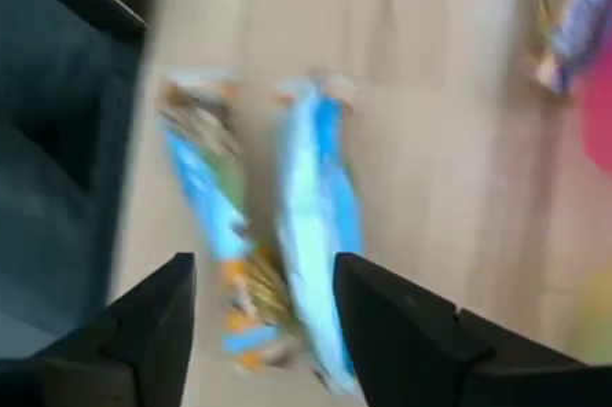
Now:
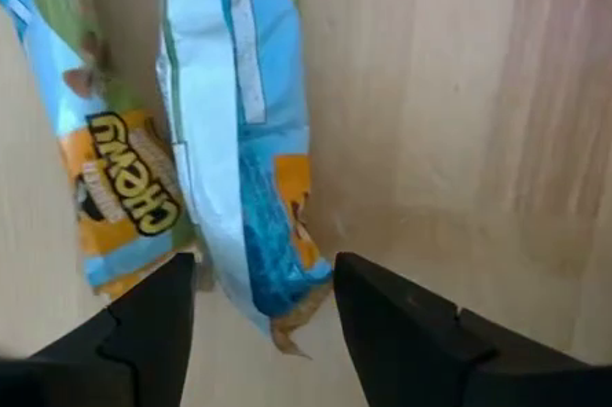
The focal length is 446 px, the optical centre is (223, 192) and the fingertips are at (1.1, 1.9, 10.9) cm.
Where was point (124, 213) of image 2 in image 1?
[256, 309]
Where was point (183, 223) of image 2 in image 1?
[290, 320]
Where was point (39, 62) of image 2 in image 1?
[213, 218]
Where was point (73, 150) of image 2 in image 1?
[231, 269]
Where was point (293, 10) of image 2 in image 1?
[356, 201]
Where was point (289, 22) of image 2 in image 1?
[354, 208]
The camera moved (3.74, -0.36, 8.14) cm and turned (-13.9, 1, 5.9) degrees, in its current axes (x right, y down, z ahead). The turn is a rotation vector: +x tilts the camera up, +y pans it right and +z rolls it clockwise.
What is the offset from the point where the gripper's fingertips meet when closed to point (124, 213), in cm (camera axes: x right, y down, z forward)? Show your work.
Match in image 1: (256, 309)
Lens distortion: small
Corrected for the turn = (256, 309) rotated by (13.9, -1, -5.9) degrees = (253, 195)
Shift in x = 253 - 124 = 129 px
Pixels from centre = 253 - 223 = 30 px
Depth = (focal length * move right - pixels from centre * move ahead) / shift = (446 * 3.74 - 30 * 8.14) / 129 = (1668.04 - 244.2) / 129 = 1423.84 / 129 = 11.0 cm
Right of the camera = (x - centre x) * depth / focal length = (124 - 223) * 11.0 / 446 = -2.4 cm
Down from the camera = (y - centre y) * depth / focal length = (213 - 192) * 11.0 / 446 = 0.5 cm
From the fingertips = (right, down, depth) - fingertips = (-2.4, 0.5, 11.0) - (1.1, 1.9, 10.9) = (-3.5, -1.4, 0.1) cm
Between the fingers? maybe
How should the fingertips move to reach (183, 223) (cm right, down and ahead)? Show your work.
Match in image 1: (290, 320)
Lens distortion: small
Corrected for the turn = (290, 320) rotated by (13.9, -1, -5.9) degrees = (287, 202)
Shift in x = 287 - 183 = 104 px
Pixels from centre = 287 - 223 = 64 px
Depth = (focal length * move right - pixels from centre * move ahead) / shift = (446 * 3.74 - 64 * 8.14) / 104 = (1668.04 - 520.96) / 104 = 1147.08 / 104 = 11.0 cm
Right of the camera = (x - centre x) * depth / focal length = (183 - 223) * 11.0 / 446 = -1.0 cm
Down from the camera = (y - centre y) * depth / focal length = (223 - 192) * 11.0 / 446 = 0.8 cm
From the fingertips = (right, down, depth) - fingertips = (-1.0, 0.8, 11.0) - (1.1, 1.9, 10.9) = (-2.1, -1.1, 0.1) cm
Between the fingers? maybe
